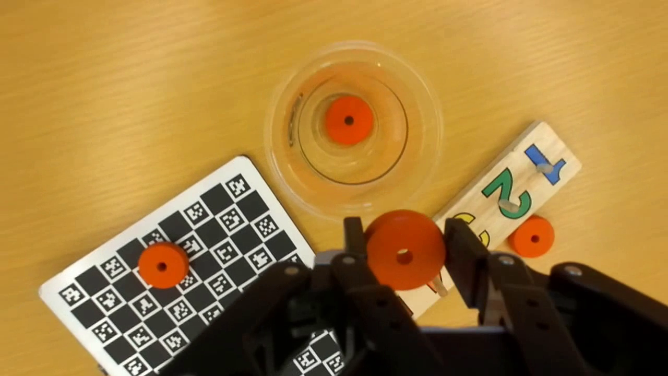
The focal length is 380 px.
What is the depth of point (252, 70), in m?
0.293
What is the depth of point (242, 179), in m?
0.304
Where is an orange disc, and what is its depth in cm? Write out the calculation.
Location: (405, 237)
Edges: (405, 291), (406, 210)
Size in pixels = √((406 − 405)² + (291 − 210)²) = 81 px
True size ≈ 3.6 cm
Distance = focal length × true size ÷ size in pixels = 380 × 3.6 ÷ 81 = 16.9 cm
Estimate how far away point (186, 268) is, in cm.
30.4
